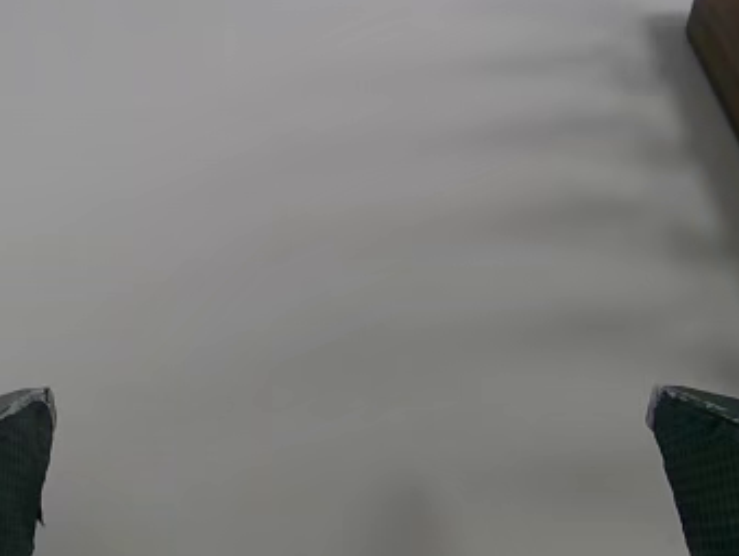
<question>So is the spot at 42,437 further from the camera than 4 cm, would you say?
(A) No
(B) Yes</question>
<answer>B</answer>
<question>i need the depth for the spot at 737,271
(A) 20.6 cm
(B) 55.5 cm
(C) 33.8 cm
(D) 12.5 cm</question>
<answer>A</answer>
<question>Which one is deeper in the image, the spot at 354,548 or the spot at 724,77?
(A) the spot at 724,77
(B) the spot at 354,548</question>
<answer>A</answer>
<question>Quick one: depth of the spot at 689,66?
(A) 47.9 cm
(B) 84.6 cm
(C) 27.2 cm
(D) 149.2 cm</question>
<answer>C</answer>
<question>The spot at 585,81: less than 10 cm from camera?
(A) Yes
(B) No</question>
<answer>B</answer>
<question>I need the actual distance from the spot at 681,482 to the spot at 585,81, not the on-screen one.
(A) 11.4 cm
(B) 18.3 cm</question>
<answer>B</answer>
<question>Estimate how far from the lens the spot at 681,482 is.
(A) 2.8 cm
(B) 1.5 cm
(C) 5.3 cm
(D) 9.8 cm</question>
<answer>D</answer>
